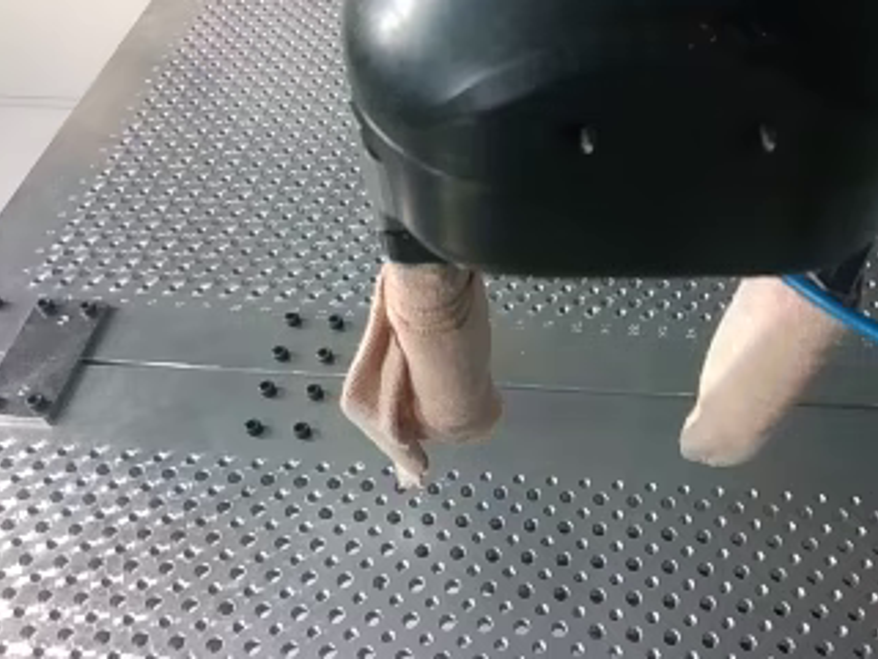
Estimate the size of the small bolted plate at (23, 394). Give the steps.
Actual size ~ 9.7 cm
Edge pixels: (7, 423), (79, 303)
Size in the image = sqrt((79 - 7)**2 + (423 - 303)**2) = 140 px
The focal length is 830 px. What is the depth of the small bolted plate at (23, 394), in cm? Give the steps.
Distance = focal length * actual size / size in the image = 830 * 9.7 / 140 = 57.5 cm
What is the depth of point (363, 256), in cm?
62.1
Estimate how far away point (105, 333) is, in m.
0.57
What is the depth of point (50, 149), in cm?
69.3
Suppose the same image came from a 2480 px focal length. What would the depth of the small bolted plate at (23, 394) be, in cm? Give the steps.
Distance = focal length * actual size / size in the image = 2480 * 9.7 / 140 = 171.8 cm
